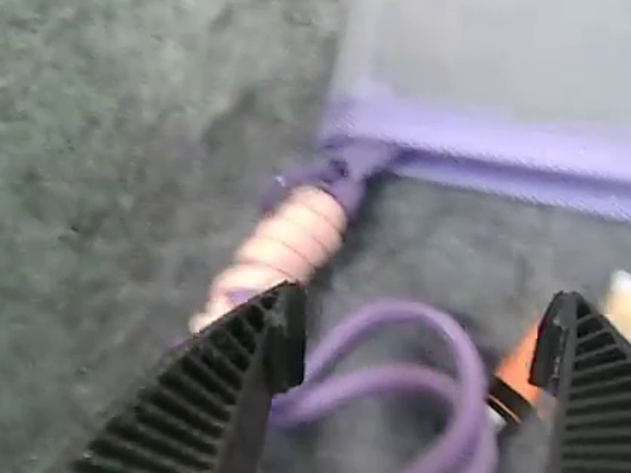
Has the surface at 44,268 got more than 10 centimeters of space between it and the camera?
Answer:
Yes
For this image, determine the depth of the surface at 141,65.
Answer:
About 18.9 centimeters
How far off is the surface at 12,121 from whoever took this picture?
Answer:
About 18.7 centimeters
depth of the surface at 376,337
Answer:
About 17.1 centimeters
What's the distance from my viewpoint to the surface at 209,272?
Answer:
About 17.6 centimeters
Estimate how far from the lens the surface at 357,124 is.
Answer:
About 16.5 centimeters
